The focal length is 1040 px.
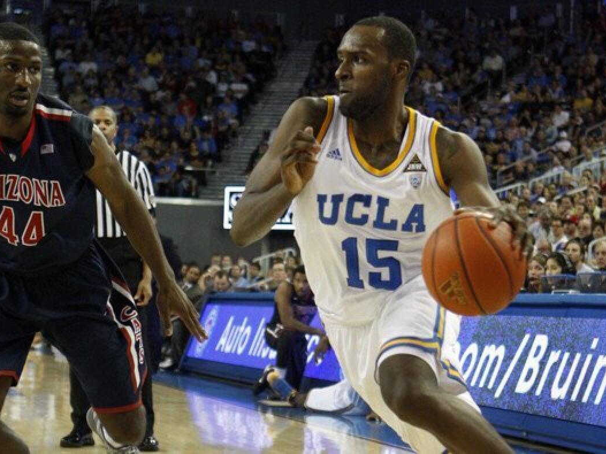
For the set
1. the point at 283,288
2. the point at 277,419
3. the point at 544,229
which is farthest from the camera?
the point at 544,229

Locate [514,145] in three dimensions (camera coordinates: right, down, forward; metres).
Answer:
(3.91, -1.51, 19.27)

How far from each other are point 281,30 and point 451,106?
25.5 feet

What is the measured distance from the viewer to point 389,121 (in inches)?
164

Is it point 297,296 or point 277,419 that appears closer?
point 277,419

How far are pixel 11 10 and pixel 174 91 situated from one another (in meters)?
4.95

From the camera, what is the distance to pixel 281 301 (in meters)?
9.54

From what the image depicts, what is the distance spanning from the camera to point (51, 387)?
10.1 meters

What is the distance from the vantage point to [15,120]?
13.3ft

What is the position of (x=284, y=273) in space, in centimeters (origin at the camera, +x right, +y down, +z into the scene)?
(-21, 53, 1176)

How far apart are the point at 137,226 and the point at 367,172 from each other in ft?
3.10

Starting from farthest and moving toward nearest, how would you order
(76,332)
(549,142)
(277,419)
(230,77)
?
(230,77)
(549,142)
(277,419)
(76,332)

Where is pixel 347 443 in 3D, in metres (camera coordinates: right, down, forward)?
(0.30, 1.43, 6.89)

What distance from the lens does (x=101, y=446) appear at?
6.47 m

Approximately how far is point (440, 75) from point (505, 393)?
713 inches

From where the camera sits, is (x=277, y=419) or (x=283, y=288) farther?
(x=283, y=288)

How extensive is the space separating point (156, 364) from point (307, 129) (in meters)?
4.30

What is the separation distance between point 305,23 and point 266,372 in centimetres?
2110

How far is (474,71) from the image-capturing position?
24.3 meters

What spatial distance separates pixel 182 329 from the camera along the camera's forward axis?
12861 millimetres

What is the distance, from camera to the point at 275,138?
4077 mm

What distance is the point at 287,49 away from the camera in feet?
92.5

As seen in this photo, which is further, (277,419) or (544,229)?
(544,229)
